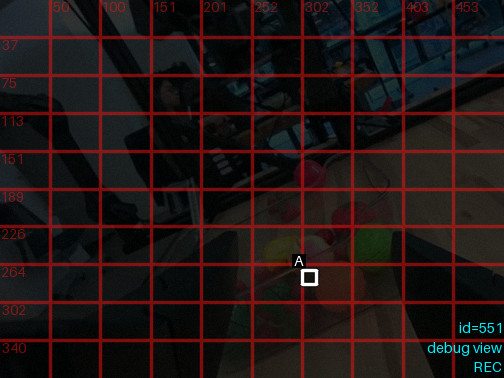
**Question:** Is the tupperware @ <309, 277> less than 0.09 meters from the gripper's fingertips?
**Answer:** no

